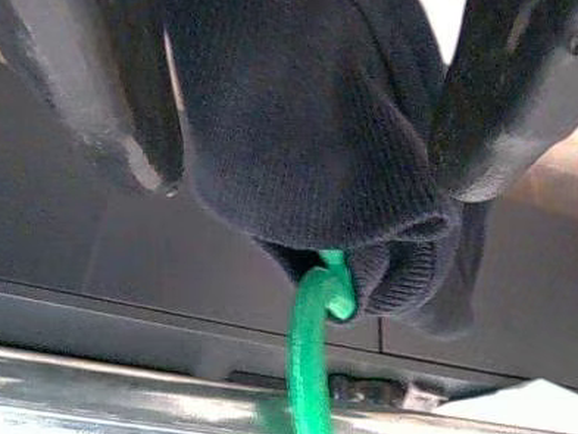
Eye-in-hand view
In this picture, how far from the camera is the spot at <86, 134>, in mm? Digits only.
73
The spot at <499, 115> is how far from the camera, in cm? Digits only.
7.4
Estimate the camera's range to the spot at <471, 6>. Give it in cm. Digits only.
8.7
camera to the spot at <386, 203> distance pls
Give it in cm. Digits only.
10.4
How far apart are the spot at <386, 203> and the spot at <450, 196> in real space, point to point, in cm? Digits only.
1.3
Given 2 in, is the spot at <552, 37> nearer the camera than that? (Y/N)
N
